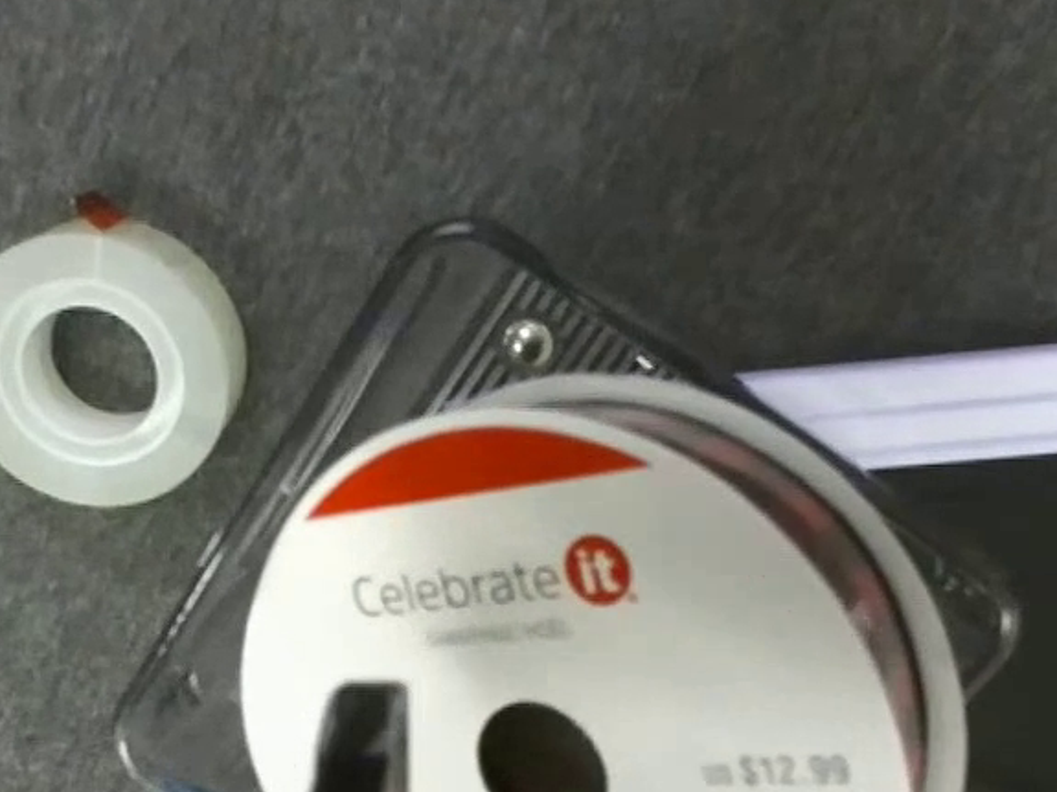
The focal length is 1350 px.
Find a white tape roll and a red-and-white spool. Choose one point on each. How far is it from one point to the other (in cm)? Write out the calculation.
White tape roll: pixel (100, 458), depth ≈ 27.3 cm
Red-and-white spool: pixel (591, 555), depth ≈ 17.3 cm
Difference in the image plane ≈ 9.8 cm
Depth difference = 27.3 - 17.3 = 10.0 cm
Total distance = √(difference in the image plane² + depth difference²) = √(9.8² + 10.0²) = 14.0 cm
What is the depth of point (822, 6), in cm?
25.7
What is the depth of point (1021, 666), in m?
0.31
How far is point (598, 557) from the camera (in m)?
0.17
